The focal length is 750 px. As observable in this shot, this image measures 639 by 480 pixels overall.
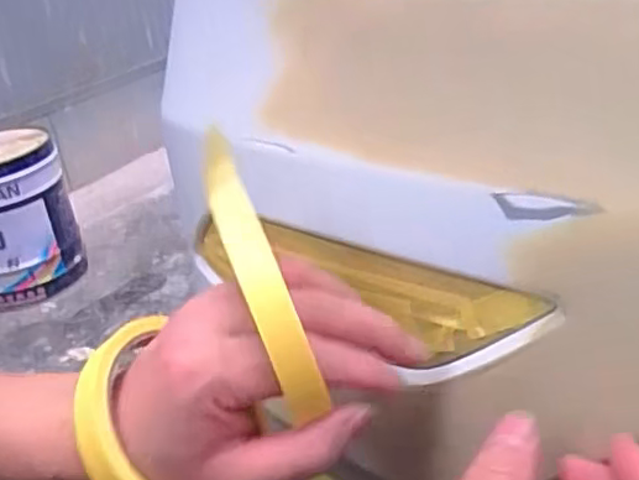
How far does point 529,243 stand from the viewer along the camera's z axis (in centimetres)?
27.4

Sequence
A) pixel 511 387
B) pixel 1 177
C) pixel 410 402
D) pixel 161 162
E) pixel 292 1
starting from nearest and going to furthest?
1. pixel 511 387
2. pixel 410 402
3. pixel 292 1
4. pixel 1 177
5. pixel 161 162

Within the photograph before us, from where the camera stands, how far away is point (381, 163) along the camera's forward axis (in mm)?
312

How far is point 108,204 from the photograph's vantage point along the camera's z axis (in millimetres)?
2181

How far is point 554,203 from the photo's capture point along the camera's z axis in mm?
264

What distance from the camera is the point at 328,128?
0.34 m

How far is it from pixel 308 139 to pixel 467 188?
0.309 ft

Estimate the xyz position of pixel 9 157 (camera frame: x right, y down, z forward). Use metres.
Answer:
(-0.694, -0.184, 1.649)

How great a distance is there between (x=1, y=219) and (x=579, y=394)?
61.90 inches

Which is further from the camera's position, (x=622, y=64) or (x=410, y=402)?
(x=410, y=402)

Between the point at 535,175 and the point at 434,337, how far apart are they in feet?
0.28

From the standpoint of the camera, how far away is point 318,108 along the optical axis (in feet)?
1.13

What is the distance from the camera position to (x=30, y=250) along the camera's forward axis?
1661 mm

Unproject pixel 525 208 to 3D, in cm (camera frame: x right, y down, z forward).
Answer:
(7.4, -1.1, 27.2)

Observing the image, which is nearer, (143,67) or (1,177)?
(1,177)

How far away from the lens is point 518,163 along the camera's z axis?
0.891ft

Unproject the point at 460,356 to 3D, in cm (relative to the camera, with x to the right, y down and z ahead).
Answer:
(5.8, 4.8, 31.2)

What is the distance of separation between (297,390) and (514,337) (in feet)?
0.28

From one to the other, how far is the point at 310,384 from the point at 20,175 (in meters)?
1.50

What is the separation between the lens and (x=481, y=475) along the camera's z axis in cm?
24.6

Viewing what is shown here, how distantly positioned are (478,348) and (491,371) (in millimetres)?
11

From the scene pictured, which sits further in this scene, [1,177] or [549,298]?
[1,177]

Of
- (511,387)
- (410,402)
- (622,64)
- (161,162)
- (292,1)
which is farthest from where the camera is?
(161,162)
